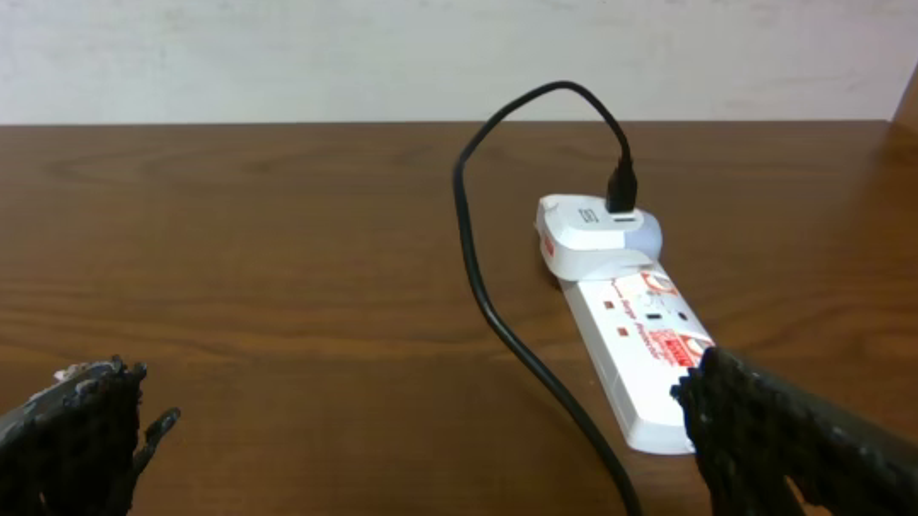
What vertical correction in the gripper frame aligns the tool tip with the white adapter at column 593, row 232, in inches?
You'd move 3.3 inches down.
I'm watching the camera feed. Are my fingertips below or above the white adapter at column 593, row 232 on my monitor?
In the photo, the fingertips are below the white adapter at column 593, row 232.
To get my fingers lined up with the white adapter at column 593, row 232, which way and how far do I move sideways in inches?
My estimate is 4.6 inches to the right.
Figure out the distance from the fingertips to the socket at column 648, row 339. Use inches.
9.8 inches, roughly.
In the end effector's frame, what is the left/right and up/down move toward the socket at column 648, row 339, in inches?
It's 5.3 inches to the right and 4.7 inches down.
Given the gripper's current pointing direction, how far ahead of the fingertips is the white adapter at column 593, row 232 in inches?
Roughly 9.0 inches.
